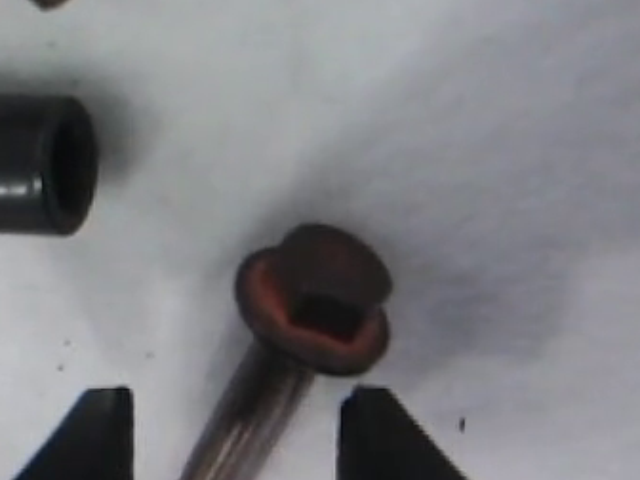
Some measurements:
* **the spot at x=429, y=73 depth value (inches):** 4
* **farthest of the spot at x=60, y=353 and the spot at x=176, y=42:** spot at x=60, y=353
* **straight-line distance the spot at x=524, y=212 to the spot at x=60, y=353 (inches):** 3
* **camera range to the spot at x=452, y=473 (inches):** 4
* **camera-to-spot at x=330, y=168 distance (inches):** 5
* **the spot at x=524, y=212 z-depth (inches):** 5
* **depth at the spot at x=559, y=218 (inches):** 5
